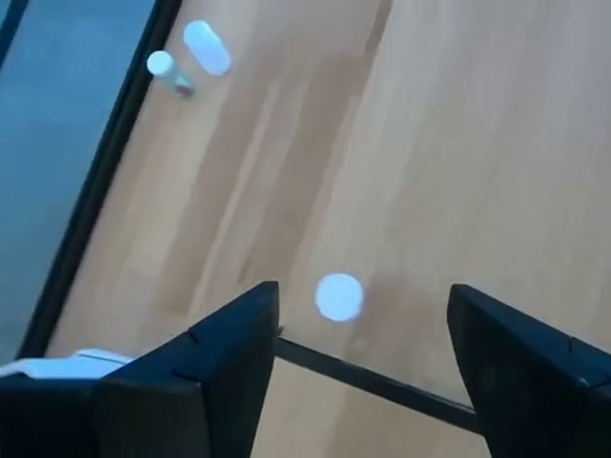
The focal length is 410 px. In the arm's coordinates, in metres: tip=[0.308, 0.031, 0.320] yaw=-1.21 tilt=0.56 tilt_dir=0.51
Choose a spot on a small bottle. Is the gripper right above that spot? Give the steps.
Small bottle: pixel (162, 68)
Going straight down, the gripper lands at: (369, 314)
Gap right in the picture ≈ -0.213 m
Gap up in the picture ≈ 0.256 m
Picture right, in the arm's axes = (cos(yaw), sin(yaw)) = (cos(-1.21), sin(-1.21)) = (0.353, -0.936)
Picture up, in the arm's axes = (-sin(yaw), cos(yaw)) = (0.936, 0.353)
Move = gap right × picture right + gap up × picture up = -0.213 × (0.353, -0.936) + 0.256 × (0.936, 0.353) = (0.164, 0.290) m
New position = tip + move = (0.308, 0.031) + (0.164, 0.290) = (0.472, 0.321) m
Length of the move = √(0.164² + 0.290²) = 0.333 m
Lined up (within 0.02 m)? 0.333 ≥ 0.02, so no
